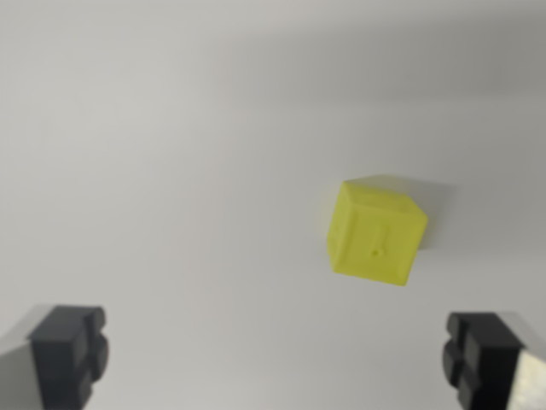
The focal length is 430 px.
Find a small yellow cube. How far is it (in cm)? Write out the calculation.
Position in the image: (378, 225)
Opposite edges: (331, 223), (418, 245)
Span in pixels = √((418 - 331)² + (245 - 223)²) = 90 px
Physical span ≈ 6.6 cm
Depth = focal length × physical span / span in pixels = 430 × 6.6 / 90 = 31.5 cm
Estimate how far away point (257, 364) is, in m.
0.398
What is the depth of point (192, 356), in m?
0.395
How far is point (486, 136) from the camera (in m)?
0.330
